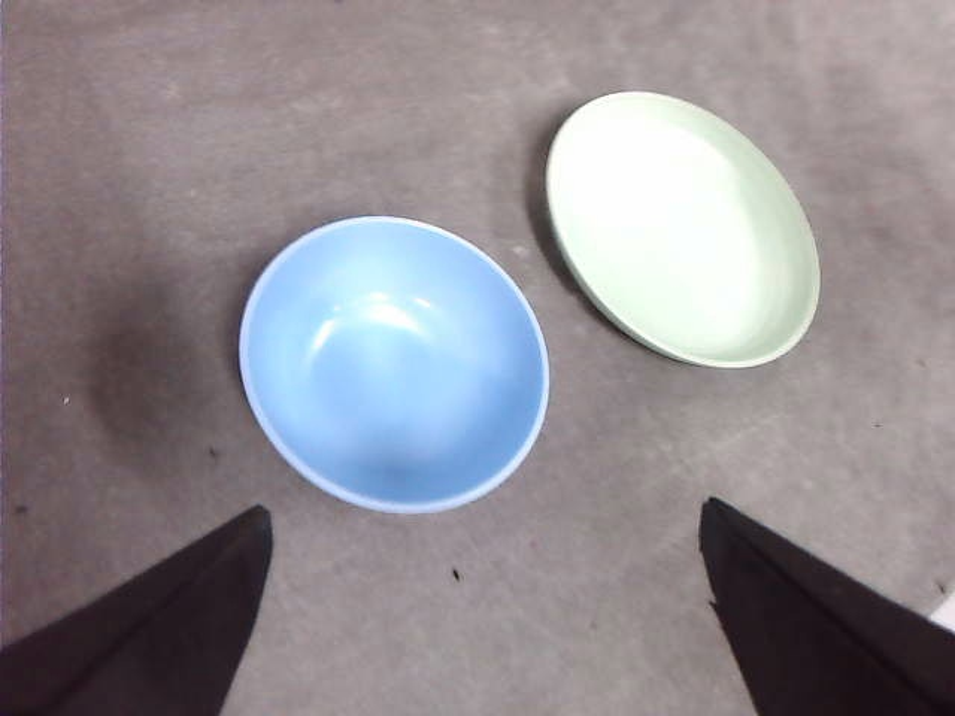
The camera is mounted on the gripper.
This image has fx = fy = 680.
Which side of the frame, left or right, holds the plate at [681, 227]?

right

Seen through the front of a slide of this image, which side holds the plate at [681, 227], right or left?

right

